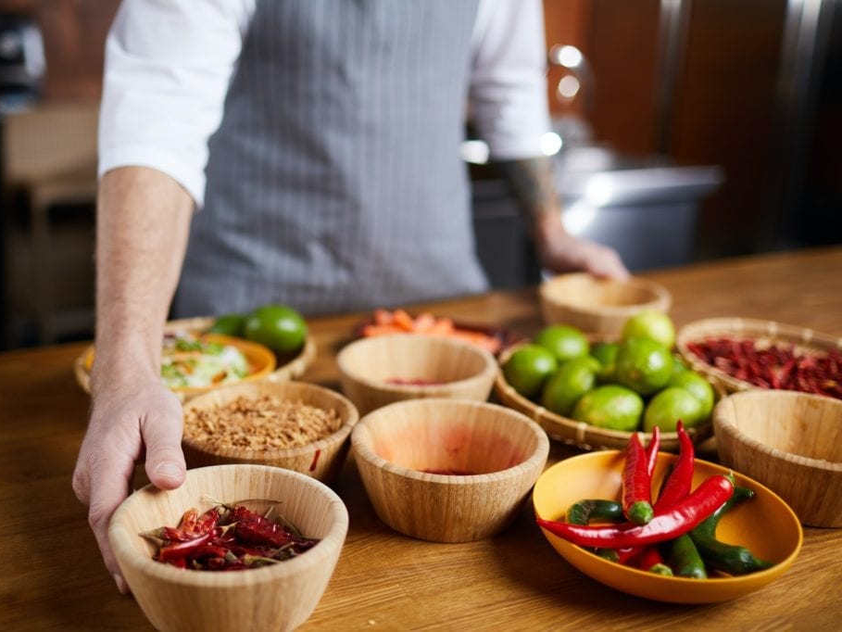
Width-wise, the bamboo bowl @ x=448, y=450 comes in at 0.13 metres.
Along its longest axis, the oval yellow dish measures 0.18 metres.
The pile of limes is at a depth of 1.04 metres.
